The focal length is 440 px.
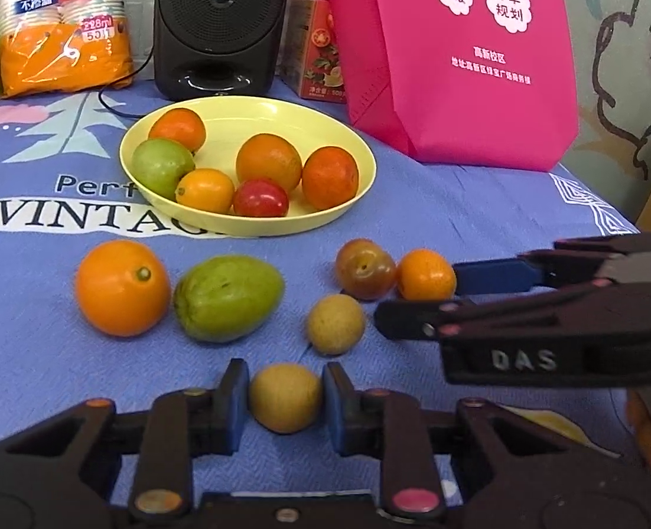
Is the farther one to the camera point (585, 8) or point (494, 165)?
point (585, 8)

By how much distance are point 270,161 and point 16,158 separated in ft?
0.689

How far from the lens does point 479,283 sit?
229 mm

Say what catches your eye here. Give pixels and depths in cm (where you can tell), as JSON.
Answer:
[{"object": "small brown fruit", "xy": [285, 398], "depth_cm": 14.6}, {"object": "yellow plate", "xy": [346, 143]}]

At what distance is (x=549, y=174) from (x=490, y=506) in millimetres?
517

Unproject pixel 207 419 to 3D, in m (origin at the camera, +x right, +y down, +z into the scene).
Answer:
(-0.028, 0.037, 0.099)

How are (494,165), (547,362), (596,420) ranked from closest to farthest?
(547,362)
(596,420)
(494,165)

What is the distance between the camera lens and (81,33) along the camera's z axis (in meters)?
0.374

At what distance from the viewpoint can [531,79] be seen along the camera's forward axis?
0.456 metres

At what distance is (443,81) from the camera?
0.397 meters

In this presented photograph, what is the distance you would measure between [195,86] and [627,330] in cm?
43.4

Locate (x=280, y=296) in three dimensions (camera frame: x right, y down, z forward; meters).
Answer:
(-0.019, 0.014, 0.194)

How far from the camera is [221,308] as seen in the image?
174 mm

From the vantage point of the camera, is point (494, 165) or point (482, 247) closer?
point (482, 247)

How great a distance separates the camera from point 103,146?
1.048 ft

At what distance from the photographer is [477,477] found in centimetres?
7.8

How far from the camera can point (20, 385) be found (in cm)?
15.1
